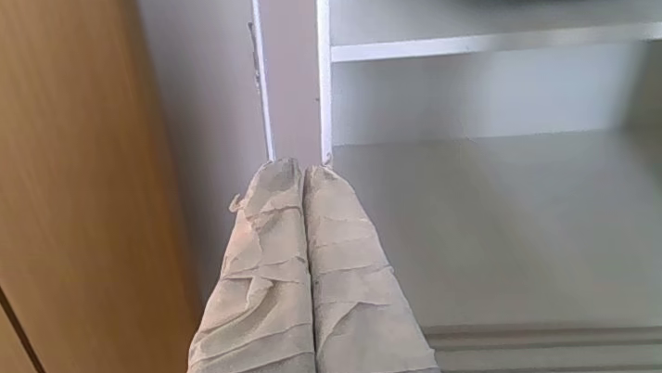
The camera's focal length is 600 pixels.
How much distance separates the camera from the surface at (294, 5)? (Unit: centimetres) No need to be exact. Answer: Approximately 46 centimetres.
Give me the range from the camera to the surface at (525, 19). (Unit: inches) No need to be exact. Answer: Approximately 26 inches.
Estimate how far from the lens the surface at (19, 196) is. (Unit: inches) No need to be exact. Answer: Approximately 14 inches.
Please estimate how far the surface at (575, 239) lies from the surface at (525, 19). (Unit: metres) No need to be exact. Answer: Approximately 0.48 metres.
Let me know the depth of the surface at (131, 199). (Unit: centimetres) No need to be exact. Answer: Approximately 37 centimetres.
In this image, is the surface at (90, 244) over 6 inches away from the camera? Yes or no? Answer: Yes.
